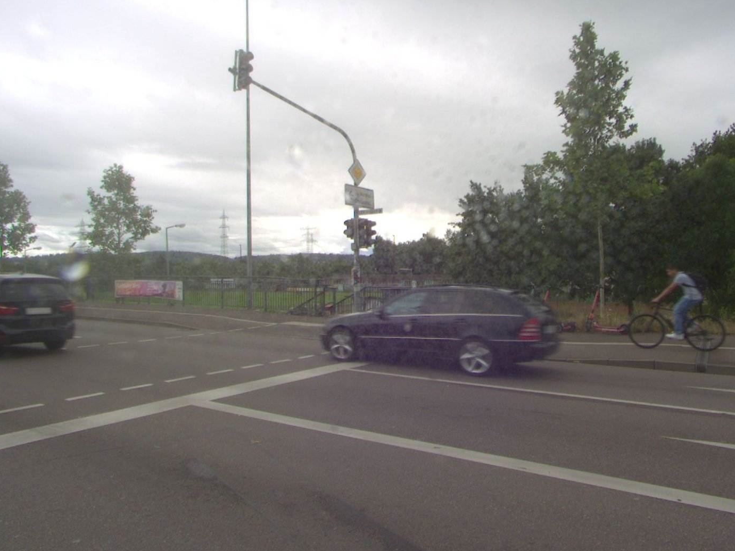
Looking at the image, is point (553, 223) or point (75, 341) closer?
point (75, 341)

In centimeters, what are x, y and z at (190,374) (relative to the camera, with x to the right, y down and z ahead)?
(-283, 153, 853)

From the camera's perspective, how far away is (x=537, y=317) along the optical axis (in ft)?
25.9

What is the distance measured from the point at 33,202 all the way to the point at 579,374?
35.1 metres

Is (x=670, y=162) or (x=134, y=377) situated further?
(x=670, y=162)

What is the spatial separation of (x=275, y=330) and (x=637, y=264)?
29.3 metres

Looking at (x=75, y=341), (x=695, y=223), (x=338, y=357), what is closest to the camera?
(x=338, y=357)

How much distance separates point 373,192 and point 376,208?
136 centimetres

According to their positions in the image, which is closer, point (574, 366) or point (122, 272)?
point (574, 366)

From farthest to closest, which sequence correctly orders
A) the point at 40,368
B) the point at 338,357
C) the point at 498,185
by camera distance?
1. the point at 498,185
2. the point at 338,357
3. the point at 40,368

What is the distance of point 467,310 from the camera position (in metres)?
8.60

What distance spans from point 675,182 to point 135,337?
4305cm

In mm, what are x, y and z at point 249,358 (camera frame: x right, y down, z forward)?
(-2256, 1541, 10136)

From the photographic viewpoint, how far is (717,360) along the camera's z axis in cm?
903

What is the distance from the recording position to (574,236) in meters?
37.0

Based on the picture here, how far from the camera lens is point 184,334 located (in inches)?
571

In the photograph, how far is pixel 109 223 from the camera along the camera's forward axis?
90.9 feet

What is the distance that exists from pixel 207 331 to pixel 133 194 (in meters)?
15.3

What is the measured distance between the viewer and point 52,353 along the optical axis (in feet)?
35.6

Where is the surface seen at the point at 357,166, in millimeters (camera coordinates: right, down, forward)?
(-286, -3256, 16221)

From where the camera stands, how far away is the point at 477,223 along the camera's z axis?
42.9 m

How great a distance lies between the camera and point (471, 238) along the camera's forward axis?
142ft

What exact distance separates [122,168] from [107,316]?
11553mm
